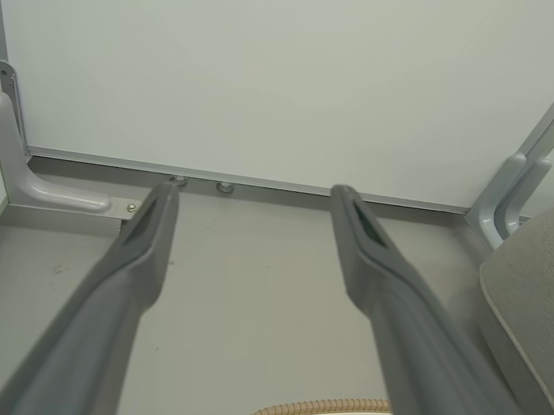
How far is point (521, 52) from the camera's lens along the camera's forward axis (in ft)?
2.169

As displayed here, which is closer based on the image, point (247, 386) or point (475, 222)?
point (247, 386)

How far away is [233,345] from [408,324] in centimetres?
56.6

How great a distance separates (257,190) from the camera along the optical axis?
885 millimetres

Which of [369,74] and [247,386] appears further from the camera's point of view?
[369,74]

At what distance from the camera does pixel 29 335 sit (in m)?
0.511

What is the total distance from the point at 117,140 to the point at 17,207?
0.728 ft

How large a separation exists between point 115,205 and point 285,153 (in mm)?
333

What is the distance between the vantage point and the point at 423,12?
58.9 cm

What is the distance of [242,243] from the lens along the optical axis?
0.749 metres

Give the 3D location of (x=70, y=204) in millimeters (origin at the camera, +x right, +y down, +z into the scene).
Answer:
(-334, -5, 589)

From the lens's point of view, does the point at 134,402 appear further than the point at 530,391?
No

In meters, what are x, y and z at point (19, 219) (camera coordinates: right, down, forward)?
(-0.458, 0.023, 0.639)

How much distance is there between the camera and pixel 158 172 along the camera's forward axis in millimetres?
815

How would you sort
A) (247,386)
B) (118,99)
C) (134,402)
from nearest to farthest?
(134,402) < (247,386) < (118,99)

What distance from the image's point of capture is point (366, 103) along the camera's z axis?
0.692m

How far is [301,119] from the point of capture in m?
0.696

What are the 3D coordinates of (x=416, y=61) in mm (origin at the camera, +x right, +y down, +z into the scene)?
(239, -251, 646)

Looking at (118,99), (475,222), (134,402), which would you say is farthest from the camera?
(475,222)

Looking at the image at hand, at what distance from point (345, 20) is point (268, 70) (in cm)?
14.2

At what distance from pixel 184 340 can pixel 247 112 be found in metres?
0.394

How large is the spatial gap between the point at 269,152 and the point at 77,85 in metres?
0.365

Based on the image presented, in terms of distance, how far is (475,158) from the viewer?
0.815 meters
